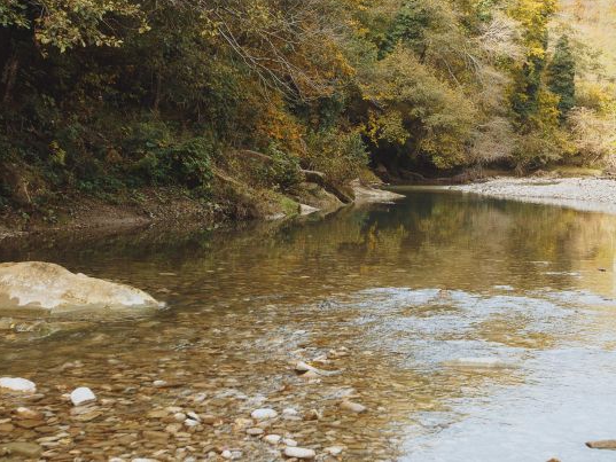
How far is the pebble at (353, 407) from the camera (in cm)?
385.4
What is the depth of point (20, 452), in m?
3.178
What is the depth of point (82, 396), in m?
3.844
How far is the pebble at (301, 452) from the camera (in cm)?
319.5
